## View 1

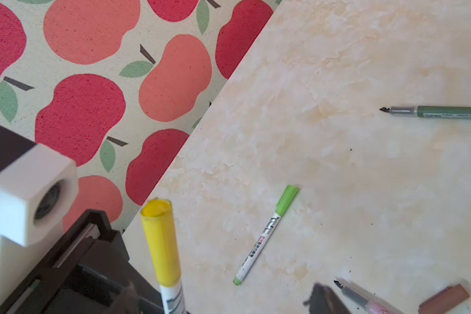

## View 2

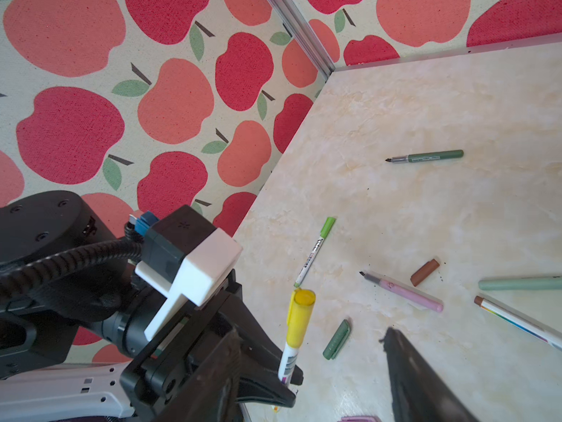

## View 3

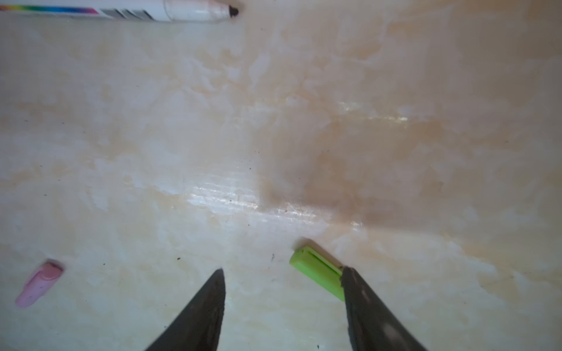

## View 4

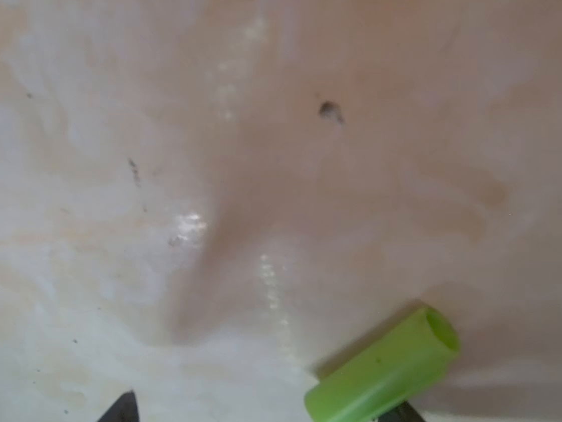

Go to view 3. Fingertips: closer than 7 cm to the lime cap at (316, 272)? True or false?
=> true
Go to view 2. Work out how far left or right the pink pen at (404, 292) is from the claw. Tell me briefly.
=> It's 12.7 cm to the right.
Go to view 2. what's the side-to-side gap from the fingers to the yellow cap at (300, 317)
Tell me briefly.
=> It's 0.5 cm to the left.
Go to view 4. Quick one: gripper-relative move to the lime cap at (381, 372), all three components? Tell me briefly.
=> 3.0 cm to the right, 2.1 cm up and 0.6 cm back, gripper frame.
